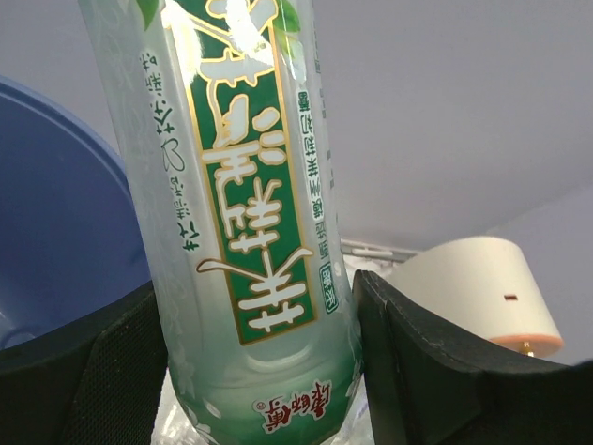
The surface at 367,110 is it farther from camera than the green-label bottle near 232,185? yes
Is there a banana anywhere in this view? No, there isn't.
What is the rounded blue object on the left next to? It is next to the bottle, on the bottle's left side.
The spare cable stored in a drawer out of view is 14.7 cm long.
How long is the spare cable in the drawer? The spare cable is 14.7 cm long.
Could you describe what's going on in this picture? A pale bottle with a green panel and large Chinese characters is held upside down between two dark gripper fingers. A blue rounded object is on the left, and a cream-coloured rounded object is on the right. Behind them is a plain greyish surface.
